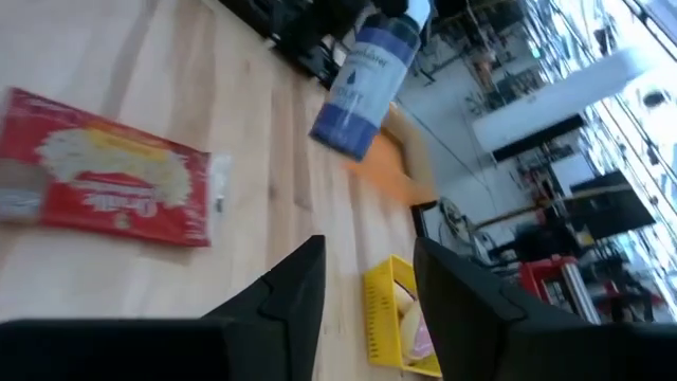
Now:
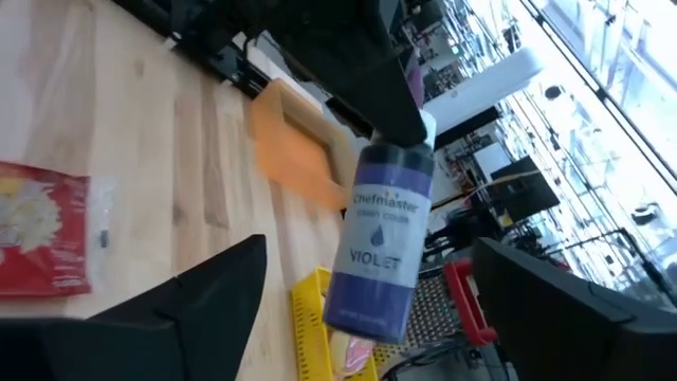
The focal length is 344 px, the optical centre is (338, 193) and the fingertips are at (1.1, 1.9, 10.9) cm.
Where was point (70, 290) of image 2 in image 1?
[196, 242]
